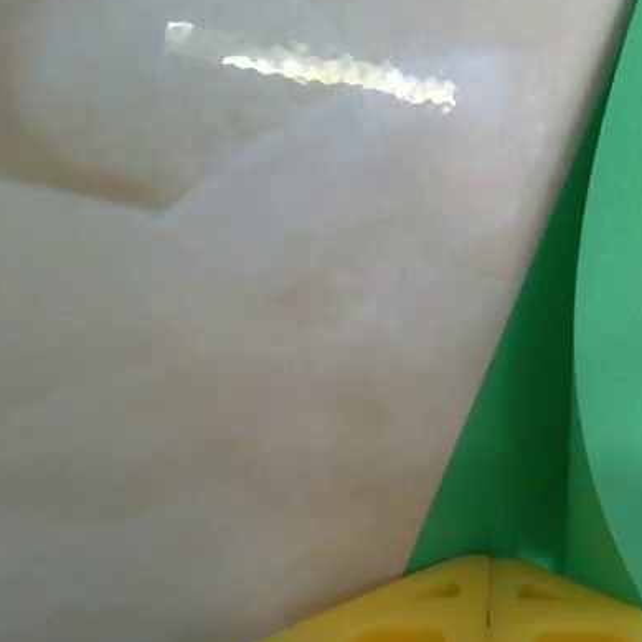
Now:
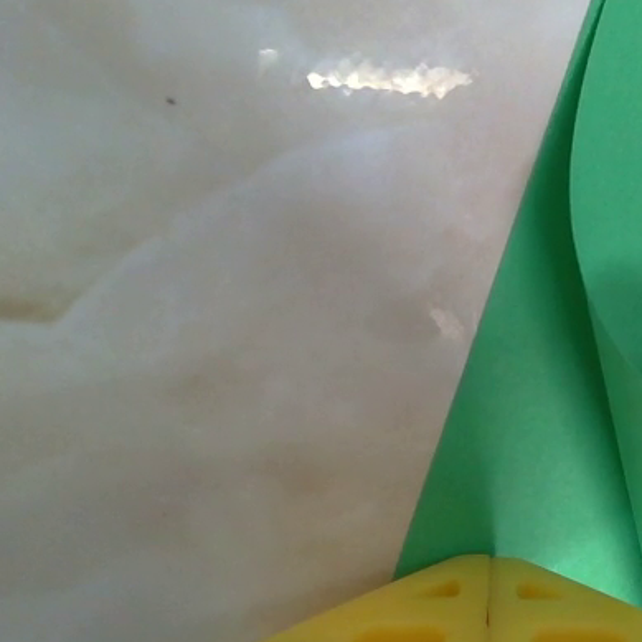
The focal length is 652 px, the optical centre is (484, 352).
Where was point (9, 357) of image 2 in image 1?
[110, 246]
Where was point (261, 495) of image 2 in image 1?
[329, 431]
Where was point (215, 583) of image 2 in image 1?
[269, 527]
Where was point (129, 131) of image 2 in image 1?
[273, 8]
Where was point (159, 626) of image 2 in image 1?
[207, 573]
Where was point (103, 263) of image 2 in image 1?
[222, 151]
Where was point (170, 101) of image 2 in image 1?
out of view
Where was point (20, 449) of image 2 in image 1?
[103, 356]
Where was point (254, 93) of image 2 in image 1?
out of view
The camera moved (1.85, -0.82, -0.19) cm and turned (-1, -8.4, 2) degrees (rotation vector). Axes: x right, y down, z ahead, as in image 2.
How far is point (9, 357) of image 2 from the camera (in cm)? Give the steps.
In image 1: (110, 246)
Lens distortion: too large to triangulate
Depth by eye ~ 5.3 cm
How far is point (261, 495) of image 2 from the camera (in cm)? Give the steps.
In image 1: (329, 431)
Lens distortion: small
Without the rotation = (329, 431) rotated by (1, 8.4, -2) degrees = (430, 421)
Parallax in x = 430 - 261 = 169 px
Pixels from centre = 430 - 484 = -54 px
Depth = (focal length * move right - pixels from centre * move ahead) / parallax = (652 * 1.85 - (-54) * (-0.19)) / 169 = (1206.2 - 10.26) / 169 = 1195.94 / 169 = 7.1 cm
